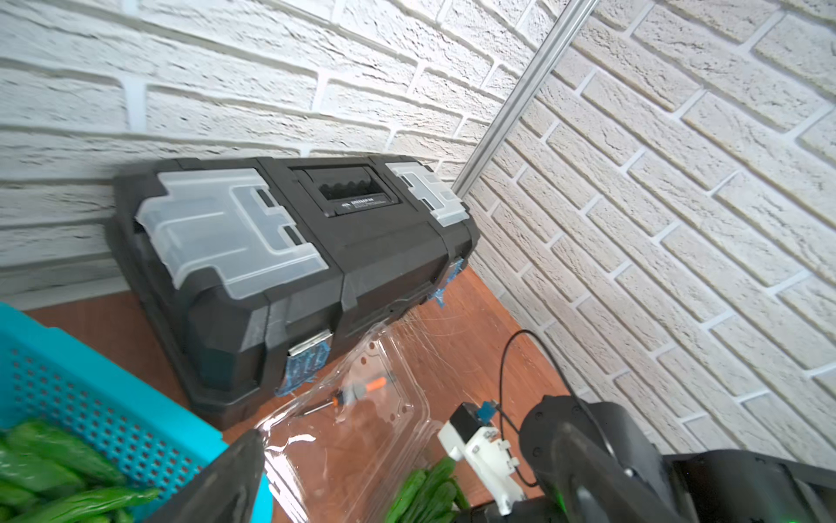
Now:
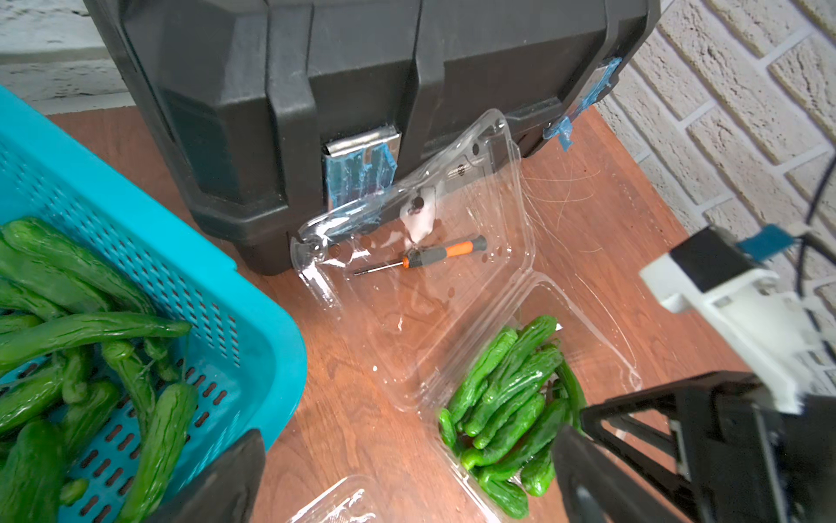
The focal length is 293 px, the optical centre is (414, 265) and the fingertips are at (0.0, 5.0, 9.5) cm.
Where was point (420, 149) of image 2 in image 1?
[345, 334]
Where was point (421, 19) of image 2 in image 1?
[343, 283]
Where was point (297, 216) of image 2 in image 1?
[264, 393]
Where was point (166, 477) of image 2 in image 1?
out of view
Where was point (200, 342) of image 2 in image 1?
[160, 505]
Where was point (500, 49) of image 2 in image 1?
[387, 281]
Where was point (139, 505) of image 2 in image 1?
out of view
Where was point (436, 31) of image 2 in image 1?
[352, 286]
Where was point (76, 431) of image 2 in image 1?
out of view
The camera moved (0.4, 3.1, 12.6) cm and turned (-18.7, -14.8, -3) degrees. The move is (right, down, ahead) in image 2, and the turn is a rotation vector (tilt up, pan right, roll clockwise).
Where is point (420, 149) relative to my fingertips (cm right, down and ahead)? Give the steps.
In image 1: (345, 334)
Lens distortion: small, but non-square pixels can throw off triangulation
Depth by eye ~ 17.8 cm
Right of the camera ~ 0.4 cm
Down from the camera ~ -6.6 cm
From the fingertips = (right, down, depth) - fingertips = (0.4, -6.6, 17.8) - (0.0, 5.0, 9.5) = (0.4, -11.6, 8.3) cm
If I closed now, would that point be between the fingertips? no
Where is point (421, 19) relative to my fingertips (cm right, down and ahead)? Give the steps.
In image 1: (343, 283)
Lens distortion: small, but non-square pixels can throw off triangulation
Depth by eye ~ 13.2 cm
Right of the camera ~ 0.3 cm
Down from the camera ~ -10.4 cm
From the fingertips = (right, down, depth) - fingertips = (0.3, -10.4, 13.2) - (0.0, 5.0, 9.5) = (0.3, -15.4, 3.7) cm
If I closed now, would that point be between the fingertips? no
